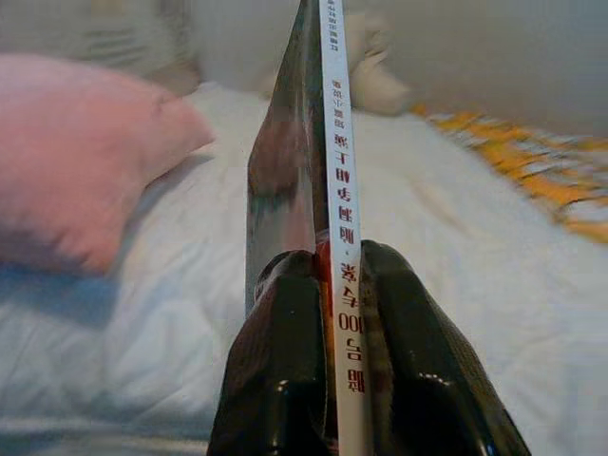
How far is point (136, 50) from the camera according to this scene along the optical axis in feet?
3.050

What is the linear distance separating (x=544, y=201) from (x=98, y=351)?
714 millimetres

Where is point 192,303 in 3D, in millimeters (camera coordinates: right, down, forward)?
(-104, 74, 357)

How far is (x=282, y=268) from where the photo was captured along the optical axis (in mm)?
80

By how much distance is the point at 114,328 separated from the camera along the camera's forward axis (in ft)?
1.076

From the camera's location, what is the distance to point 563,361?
35.2cm

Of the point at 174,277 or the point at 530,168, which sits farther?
the point at 530,168

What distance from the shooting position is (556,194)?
2.347 ft

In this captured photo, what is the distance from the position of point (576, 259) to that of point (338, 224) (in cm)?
55.4

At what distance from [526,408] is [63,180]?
0.431m

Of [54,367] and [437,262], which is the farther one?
[437,262]

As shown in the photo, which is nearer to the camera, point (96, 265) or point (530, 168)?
point (96, 265)

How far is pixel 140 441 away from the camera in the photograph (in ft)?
0.996

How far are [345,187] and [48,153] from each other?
1.115ft

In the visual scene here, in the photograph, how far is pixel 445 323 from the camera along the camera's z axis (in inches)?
2.60

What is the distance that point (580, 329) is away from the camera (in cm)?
38.8

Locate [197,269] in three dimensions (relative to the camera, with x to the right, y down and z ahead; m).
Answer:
(-0.109, 0.047, 0.392)

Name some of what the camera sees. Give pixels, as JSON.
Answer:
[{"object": "book", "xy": [323, 143]}]
